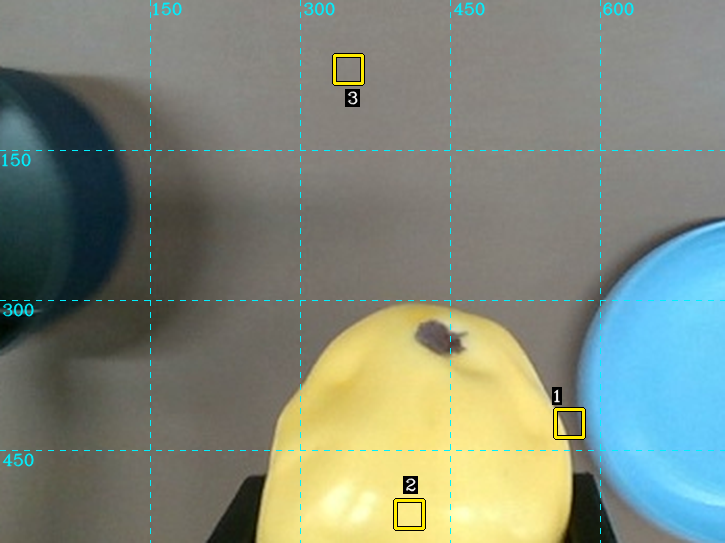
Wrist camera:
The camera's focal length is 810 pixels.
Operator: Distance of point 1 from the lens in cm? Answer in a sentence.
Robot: It's 47.9 centimetres away.
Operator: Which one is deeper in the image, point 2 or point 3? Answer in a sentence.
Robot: The farther one is point 3.
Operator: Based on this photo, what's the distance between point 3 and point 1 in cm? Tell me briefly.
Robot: Close to 24.8 centimetres.
